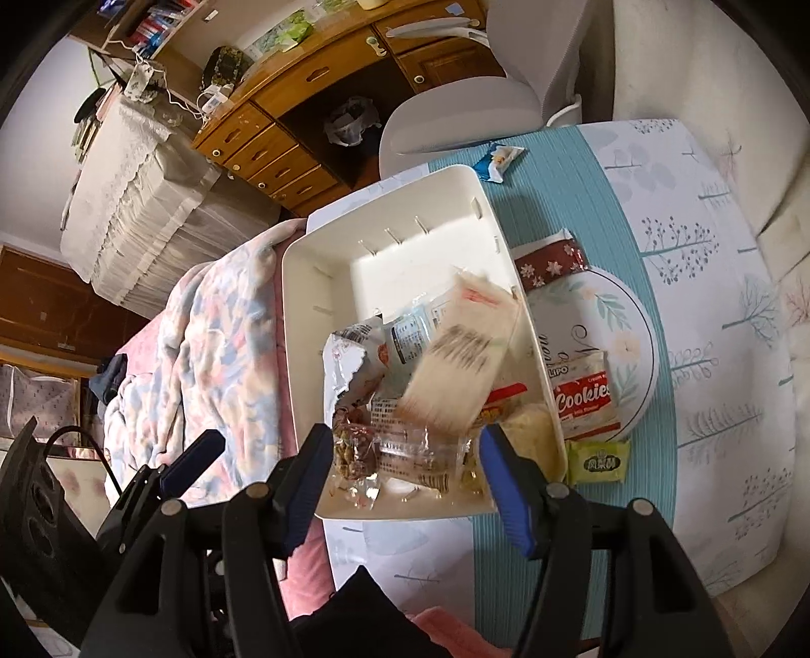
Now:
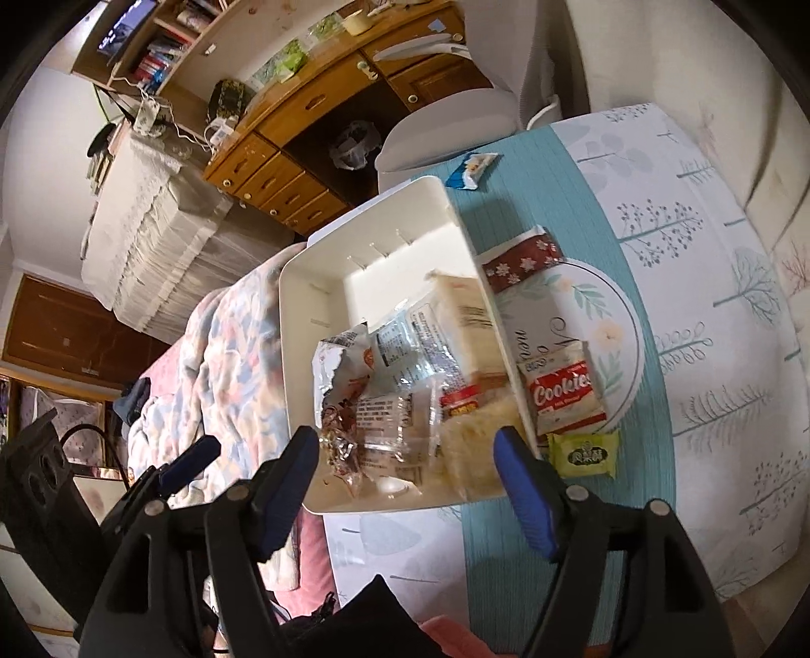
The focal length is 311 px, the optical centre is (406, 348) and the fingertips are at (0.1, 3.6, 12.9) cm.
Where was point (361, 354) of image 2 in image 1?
[375, 349]
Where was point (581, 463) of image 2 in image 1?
[595, 470]
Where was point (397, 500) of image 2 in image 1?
[411, 504]
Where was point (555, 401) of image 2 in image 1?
[574, 409]
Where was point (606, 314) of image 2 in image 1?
[626, 326]
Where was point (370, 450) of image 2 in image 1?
[389, 455]
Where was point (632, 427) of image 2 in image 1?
[642, 437]
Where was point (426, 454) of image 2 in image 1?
[453, 462]
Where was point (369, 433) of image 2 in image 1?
[389, 436]
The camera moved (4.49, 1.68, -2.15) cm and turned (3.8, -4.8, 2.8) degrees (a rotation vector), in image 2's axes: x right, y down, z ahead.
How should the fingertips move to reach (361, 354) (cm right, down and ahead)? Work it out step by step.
Match in image 1: (375, 349)
Lens distortion: small
Without the rotation = (375, 349) rotated by (-3.8, 4.8, -2.8) degrees = (402, 370)
Shift in x = 402 - 361 = 41 px
Pixels from centre = 402 - 406 = -4 px
Depth = (focal length * move right - pixels from centre * move ahead) / shift = (311 * 4.49 - (-4) * (-2.15)) / 41 = (1396.39 - 8.6) / 41 = 1387.79 / 41 = 33.8 cm
Right of the camera = (x - centre x) * depth / focal length = (361 - 406) * 33.8 / 311 = -4.9 cm
Down from the camera = (y - centre y) * depth / focal length = (354 - 348) * 33.8 / 311 = 0.7 cm
Offset = (right, down, depth) - fingertips = (-4.9, 0.7, 33.8) - (0.1, 3.6, 12.9) = (-5.0, -2.9, 20.9) cm
Would the fingertips close on that exact spot? no
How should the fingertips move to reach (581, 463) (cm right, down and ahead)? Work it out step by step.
Match in image 1: (595, 470)
Lens distortion: too large to triangulate
Depth ≈ 23.4 cm
Right of the camera ≈ 15.8 cm
Down from the camera ≈ 10.4 cm
Offset = (right, down, depth) - fingertips = (15.8, 10.4, 23.4) - (0.1, 3.6, 12.9) = (15.7, 6.8, 10.5) cm
Would the fingertips close on that exact spot? no
